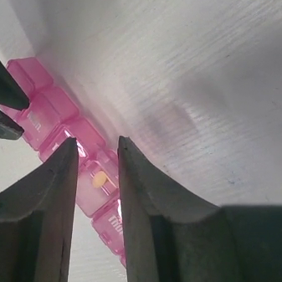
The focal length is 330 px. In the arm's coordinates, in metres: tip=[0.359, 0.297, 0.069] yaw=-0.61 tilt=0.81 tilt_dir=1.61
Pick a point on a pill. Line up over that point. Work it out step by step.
Pill: at (98, 182)
Spot straight below the gripper: (149, 113)
Error right in the image ≈ -0.028 m
Error up in the image ≈ -0.047 m
Image right, in the arm's axes = (cos(yaw), sin(yaw)) = (cos(-0.61), sin(-0.61)) = (0.820, -0.573)
Image up, in the arm's axes = (-sin(yaw), cos(yaw)) = (0.573, 0.820)
Move = error right · image right + error up · image up = -0.028 · (0.820, -0.573) + (-0.047) · (0.573, 0.820) = (-0.050, -0.022) m
Target = tip + move = (0.359, 0.297) + (-0.050, -0.022) = (0.309, 0.275) m
Length of the move = √((-0.050)² + (-0.022)²) = 0.055 m
Lined up before moving (within 0.02 m)? 0.055 ≥ 0.02, so no
